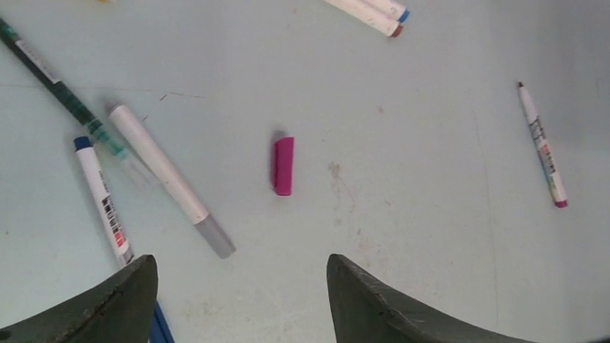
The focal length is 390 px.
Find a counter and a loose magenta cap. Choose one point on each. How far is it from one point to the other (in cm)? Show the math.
Counter: at (406, 273), depth ≈ 32.2 cm
Loose magenta cap: at (283, 164), depth ≈ 27.7 cm
Offset in the image plane ≈ 13.4 cm
Depth offset = 32.2 - 27.7 = 4.5 cm
Distance = sqrt(offset in the image plane^2 + depth offset^2) = sqrt(13.4^2 + 4.5^2) = 14.1 cm
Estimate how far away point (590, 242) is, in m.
0.417
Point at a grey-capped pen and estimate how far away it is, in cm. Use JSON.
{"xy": [170, 181], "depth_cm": 24.8}
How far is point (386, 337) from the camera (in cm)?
9.0
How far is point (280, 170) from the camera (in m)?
0.277
